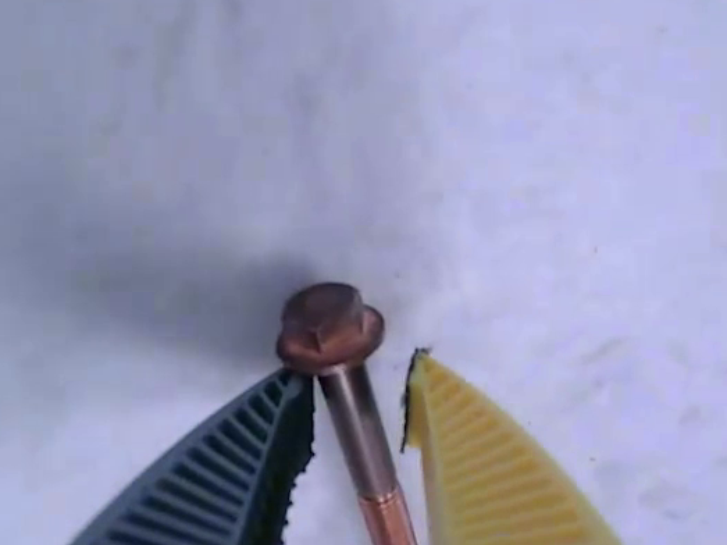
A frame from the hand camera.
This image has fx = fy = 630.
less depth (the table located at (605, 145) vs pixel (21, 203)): Pixel (21, 203)
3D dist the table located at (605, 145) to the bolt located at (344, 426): 10 centimeters
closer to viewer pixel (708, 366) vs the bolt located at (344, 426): The bolt located at (344, 426)
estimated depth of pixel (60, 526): 13 centimeters
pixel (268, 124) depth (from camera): 13 centimeters
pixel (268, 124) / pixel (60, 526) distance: 9 centimeters
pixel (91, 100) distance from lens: 12 centimeters
